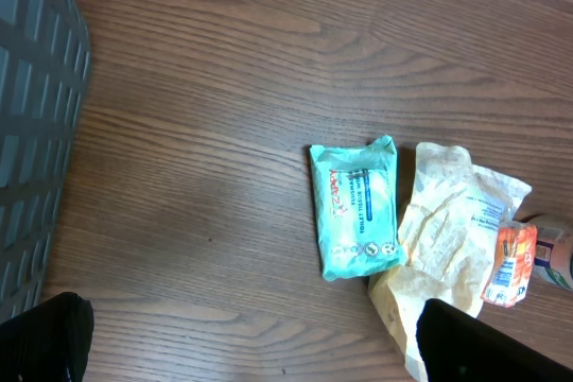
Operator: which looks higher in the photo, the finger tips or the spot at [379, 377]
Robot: The finger tips.
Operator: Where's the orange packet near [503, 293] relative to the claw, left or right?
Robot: Right.
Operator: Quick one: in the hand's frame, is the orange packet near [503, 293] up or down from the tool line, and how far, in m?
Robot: Down 0.149 metres.
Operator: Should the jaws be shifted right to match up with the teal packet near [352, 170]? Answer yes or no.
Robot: Yes.
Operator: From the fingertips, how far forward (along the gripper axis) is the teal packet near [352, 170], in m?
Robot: 0.212 metres.
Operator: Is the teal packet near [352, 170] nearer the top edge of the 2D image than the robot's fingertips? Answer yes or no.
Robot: Yes.
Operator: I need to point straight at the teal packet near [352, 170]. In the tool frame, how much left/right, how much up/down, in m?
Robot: Right 0.089 metres; down 0.045 metres.
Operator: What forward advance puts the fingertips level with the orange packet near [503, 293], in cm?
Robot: 17.0 centimetres.
